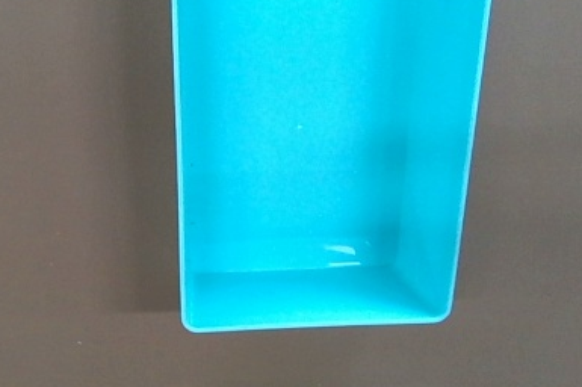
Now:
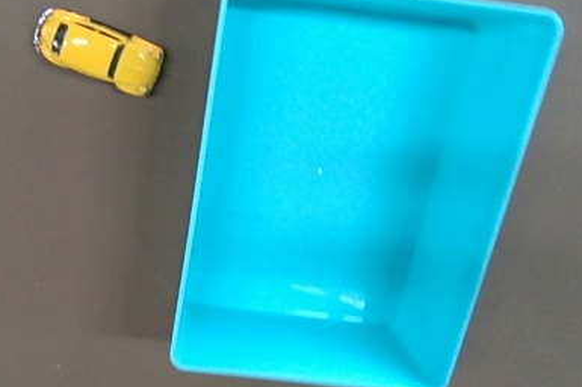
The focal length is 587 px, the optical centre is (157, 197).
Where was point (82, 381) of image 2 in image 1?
[104, 355]
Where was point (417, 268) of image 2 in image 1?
[413, 209]
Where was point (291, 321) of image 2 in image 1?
[297, 274]
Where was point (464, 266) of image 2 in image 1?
[455, 199]
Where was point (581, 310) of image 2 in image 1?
[576, 236]
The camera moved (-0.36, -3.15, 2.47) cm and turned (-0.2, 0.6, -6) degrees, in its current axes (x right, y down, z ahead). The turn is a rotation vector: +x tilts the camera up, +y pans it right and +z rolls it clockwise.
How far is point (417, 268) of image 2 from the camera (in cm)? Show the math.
Same point in image 1: (413, 209)
Lens distortion: small
Corrected for the turn = (413, 209) rotated by (0.2, -0.6, 6) degrees = (403, 233)
Parallax in y = 233 − 268 = -35 px
Pixels from centre = 233 − 197 = 36 px
Depth = (focal length × move down − pixels from centre × move ahead) / parallax = (587 × (-3.15) − 36 × 2.47) / (-35) = (-1849.05 − 88.92) / (-35) = -1937.97 / (-35) = 55.4 cm
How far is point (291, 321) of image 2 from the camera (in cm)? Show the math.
Same point in image 1: (297, 274)
Lens distortion: small
Corrected for the turn = (297, 274) rotated by (0.2, -0.6, 6) degrees = (282, 286)
Parallax in y = 286 − 321 = -35 px
Pixels from centre = 286 − 197 = 89 px
Depth = (focal length × move down − pixels from centre × move ahead) / parallax = (587 × (-3.15) − 89 × 2.47) / (-35) = (-1849.05 − 219.83) / (-35) = -2068.88 / (-35) = 59.1 cm
